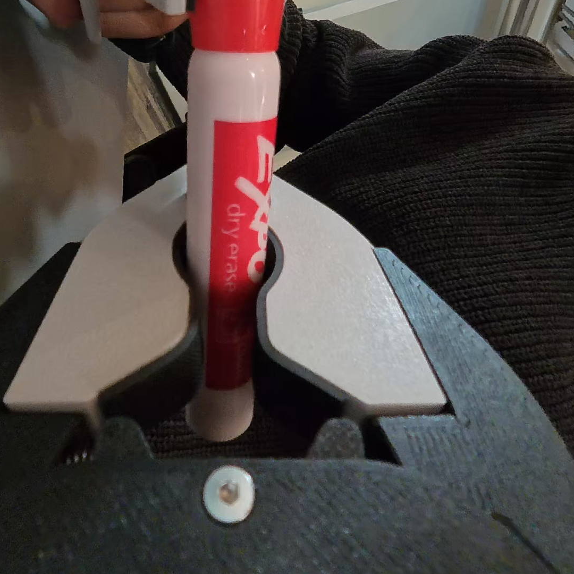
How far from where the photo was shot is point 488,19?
2961 mm

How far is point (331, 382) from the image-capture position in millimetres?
72

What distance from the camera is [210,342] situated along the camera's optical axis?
3.83 inches

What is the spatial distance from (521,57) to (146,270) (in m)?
0.324

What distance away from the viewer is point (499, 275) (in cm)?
23.0

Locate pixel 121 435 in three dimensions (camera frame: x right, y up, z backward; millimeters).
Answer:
(-23, -20, -62)

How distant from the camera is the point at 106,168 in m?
0.205

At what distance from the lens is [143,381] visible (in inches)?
2.71

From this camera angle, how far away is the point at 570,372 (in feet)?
0.723

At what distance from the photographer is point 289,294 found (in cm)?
8.5

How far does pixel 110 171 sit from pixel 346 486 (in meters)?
0.202

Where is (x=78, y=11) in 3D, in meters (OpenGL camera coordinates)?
(-0.068, 0.089, -0.117)

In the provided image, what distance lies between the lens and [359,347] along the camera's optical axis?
0.255 ft

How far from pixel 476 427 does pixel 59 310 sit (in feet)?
0.230

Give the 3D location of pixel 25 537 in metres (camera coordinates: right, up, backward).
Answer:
(-0.029, -0.026, -0.050)
